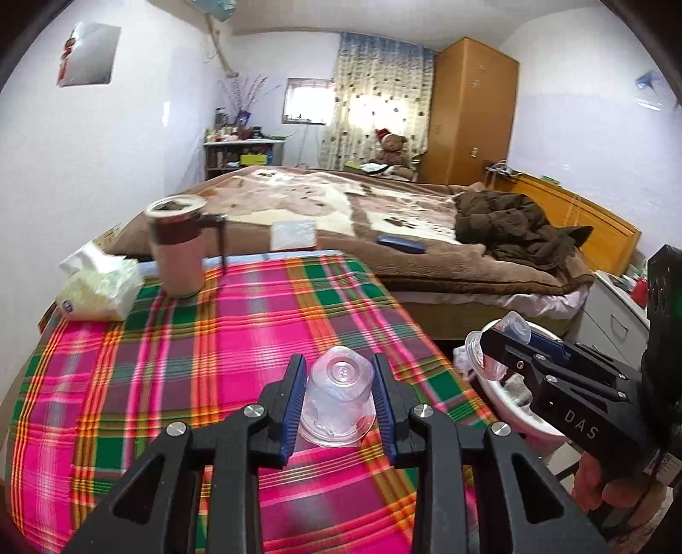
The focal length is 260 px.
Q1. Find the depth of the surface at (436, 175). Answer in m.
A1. Roughly 2.030 metres.

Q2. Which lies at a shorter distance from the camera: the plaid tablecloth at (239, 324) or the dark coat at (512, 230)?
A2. Closer: the plaid tablecloth

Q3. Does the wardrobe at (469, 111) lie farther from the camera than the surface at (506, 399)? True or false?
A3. True

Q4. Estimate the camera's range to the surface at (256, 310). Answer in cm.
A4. 34.0 centimetres.

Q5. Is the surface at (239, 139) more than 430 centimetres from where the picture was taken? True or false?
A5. False

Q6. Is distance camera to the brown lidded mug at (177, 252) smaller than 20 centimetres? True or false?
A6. False

